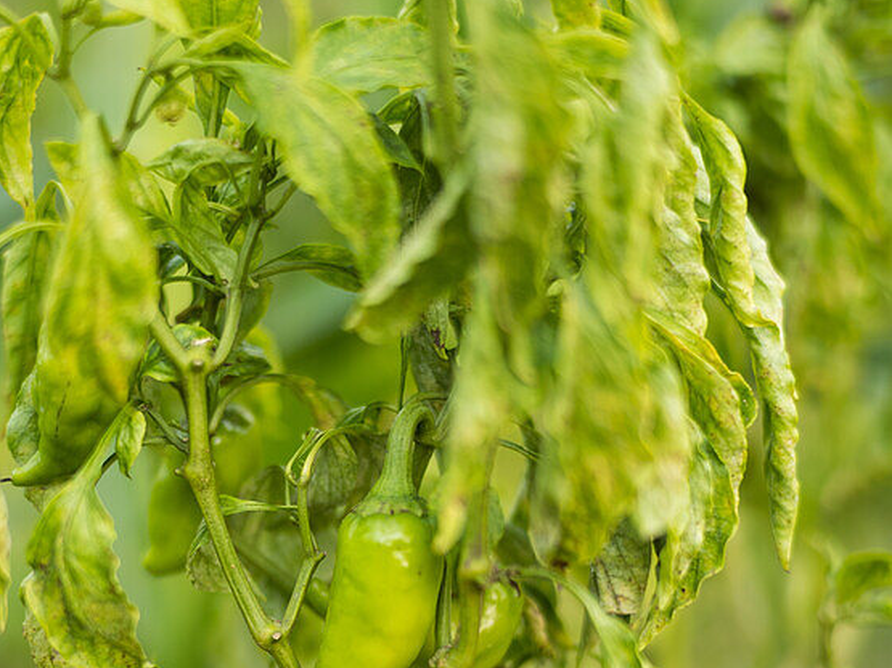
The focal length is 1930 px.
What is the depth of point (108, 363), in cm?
37.4
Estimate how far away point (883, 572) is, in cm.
50.0
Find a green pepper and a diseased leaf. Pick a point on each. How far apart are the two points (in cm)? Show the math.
Green pepper: pixel (376, 593), depth ≈ 39.1 cm
Diseased leaf: pixel (752, 313), depth ≈ 42.5 cm
Gap across the image ≈ 10.4 cm
Depth gap = 42.5 − 39.1 = 3.4 cm
Straight-line distance = √(gap across the image² + depth gap²) = √(10.4² + 3.4²) = 10.9 cm
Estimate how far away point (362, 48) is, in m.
0.403
